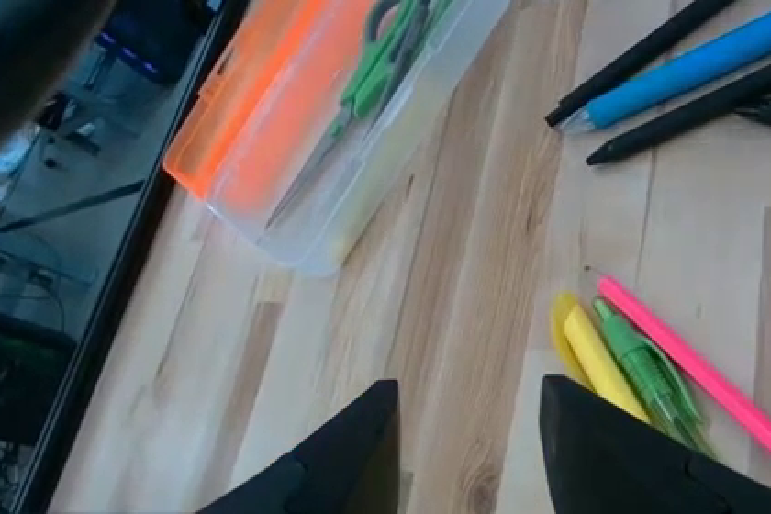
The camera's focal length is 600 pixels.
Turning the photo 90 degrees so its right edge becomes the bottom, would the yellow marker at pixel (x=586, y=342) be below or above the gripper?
below
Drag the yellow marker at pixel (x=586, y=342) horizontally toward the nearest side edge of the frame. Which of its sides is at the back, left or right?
left
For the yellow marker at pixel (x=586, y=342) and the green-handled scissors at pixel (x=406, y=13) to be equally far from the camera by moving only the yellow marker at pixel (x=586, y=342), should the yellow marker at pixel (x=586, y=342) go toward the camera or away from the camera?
away from the camera
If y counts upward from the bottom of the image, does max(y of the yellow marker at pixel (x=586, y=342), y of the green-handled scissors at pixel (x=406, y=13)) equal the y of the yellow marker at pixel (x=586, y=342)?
no
